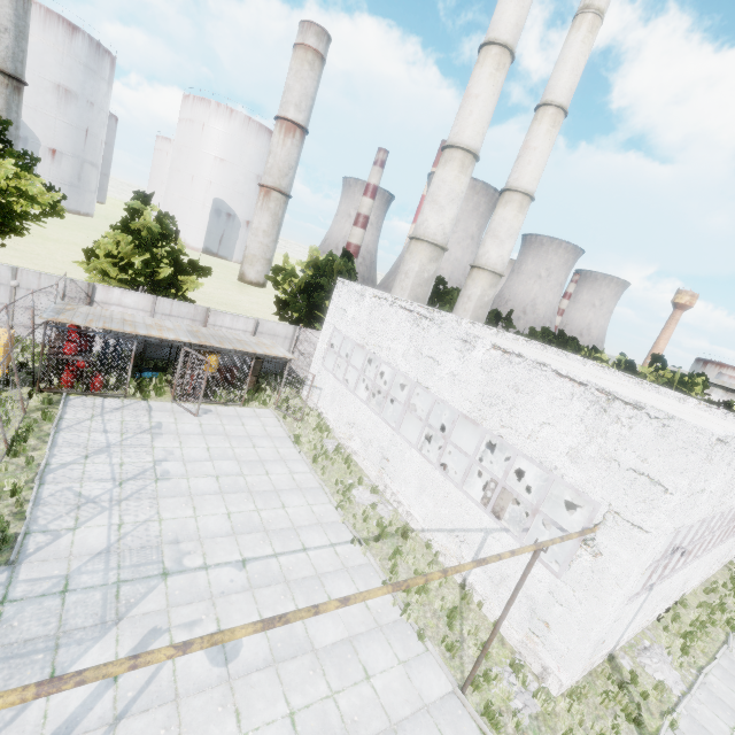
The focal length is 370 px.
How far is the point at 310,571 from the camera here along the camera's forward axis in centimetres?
1103

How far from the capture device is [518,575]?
36.1 feet

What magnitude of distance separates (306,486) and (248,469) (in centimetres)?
241

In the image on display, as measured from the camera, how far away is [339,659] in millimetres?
8844

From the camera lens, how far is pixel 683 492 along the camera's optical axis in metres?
8.29

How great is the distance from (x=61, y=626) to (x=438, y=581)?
993 centimetres

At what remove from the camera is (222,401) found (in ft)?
64.5

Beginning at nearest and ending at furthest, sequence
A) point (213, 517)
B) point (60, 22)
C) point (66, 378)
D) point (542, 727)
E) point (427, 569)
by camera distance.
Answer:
1. point (542, 727)
2. point (213, 517)
3. point (427, 569)
4. point (66, 378)
5. point (60, 22)

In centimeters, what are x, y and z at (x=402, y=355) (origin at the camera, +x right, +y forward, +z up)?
(158, 1653, 54)

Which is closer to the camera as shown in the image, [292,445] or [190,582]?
[190,582]

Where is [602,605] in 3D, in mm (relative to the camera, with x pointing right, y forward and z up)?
(5876, 9195, -5963)

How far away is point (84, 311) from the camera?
16.7 metres

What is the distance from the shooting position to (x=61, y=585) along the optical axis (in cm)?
838

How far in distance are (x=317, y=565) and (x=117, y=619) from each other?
5141 mm

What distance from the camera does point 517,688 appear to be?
960cm

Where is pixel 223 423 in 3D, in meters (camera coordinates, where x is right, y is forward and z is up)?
(-6.88, 17.55, -2.66)

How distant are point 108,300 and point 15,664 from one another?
17.4 meters

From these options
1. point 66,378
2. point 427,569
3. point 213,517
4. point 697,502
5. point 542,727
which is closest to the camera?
point 542,727

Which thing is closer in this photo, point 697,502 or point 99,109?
point 697,502

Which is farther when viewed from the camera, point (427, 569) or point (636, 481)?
point (427, 569)

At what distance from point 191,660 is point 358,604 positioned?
4446 mm

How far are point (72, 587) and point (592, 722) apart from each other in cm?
1305

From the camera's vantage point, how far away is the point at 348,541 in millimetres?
12766
